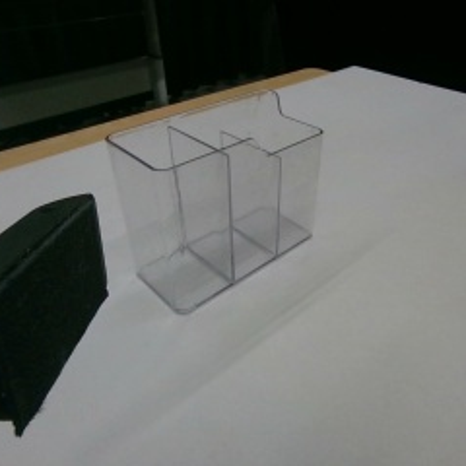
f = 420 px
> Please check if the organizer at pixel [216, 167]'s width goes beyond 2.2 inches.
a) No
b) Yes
b) Yes
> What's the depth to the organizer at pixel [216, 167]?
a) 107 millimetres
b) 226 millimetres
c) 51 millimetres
b) 226 millimetres
